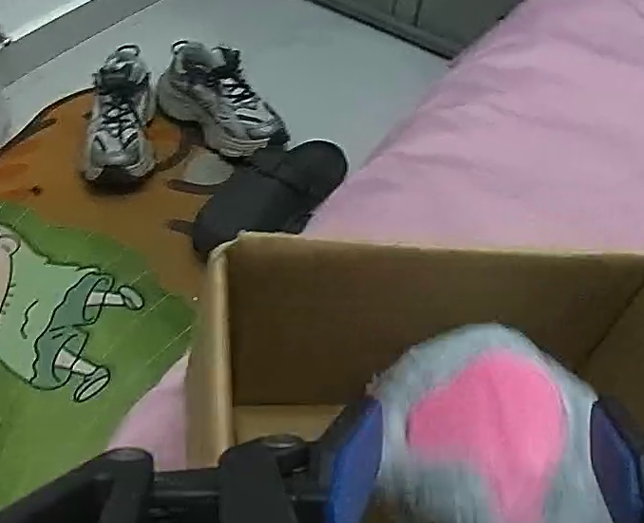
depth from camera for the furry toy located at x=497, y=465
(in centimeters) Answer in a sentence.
From the viewpoint of this photo, the furry toy located at x=497, y=465 is 18.9 cm away.
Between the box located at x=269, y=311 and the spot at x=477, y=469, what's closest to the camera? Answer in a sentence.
Of the box located at x=269, y=311 and the spot at x=477, y=469, nearest the camera position is the spot at x=477, y=469.
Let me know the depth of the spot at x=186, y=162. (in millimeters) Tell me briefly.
The spot at x=186, y=162 is at a depth of 1079 mm.
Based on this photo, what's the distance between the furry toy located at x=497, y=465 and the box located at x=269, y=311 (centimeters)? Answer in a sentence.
The direct distance between the furry toy located at x=497, y=465 and the box located at x=269, y=311 works out to 8.6 cm.
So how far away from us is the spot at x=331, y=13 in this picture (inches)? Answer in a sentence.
The z-distance from the camera to the spot at x=331, y=13 is 58.0 in.
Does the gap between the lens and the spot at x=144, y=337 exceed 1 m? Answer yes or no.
No.
